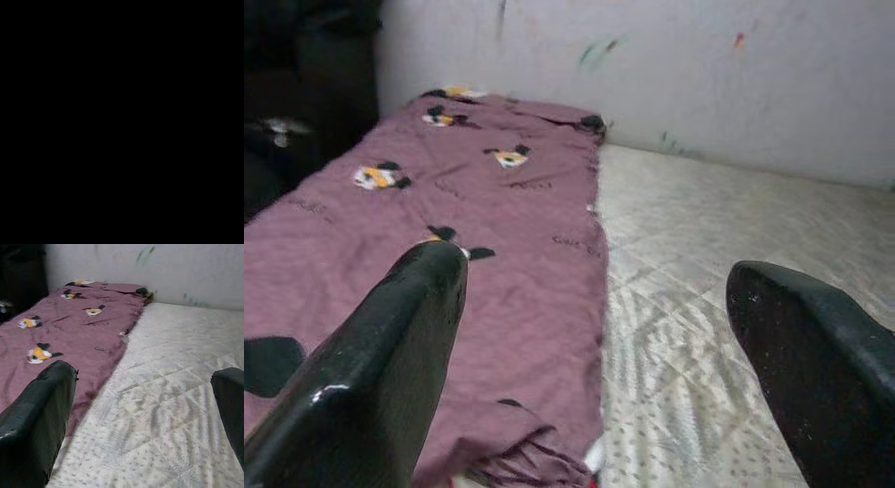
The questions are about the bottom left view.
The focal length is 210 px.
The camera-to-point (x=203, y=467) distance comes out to 451 mm.
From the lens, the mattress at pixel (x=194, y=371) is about 743 mm away.
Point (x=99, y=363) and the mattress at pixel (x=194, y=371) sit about 342 mm from each other.
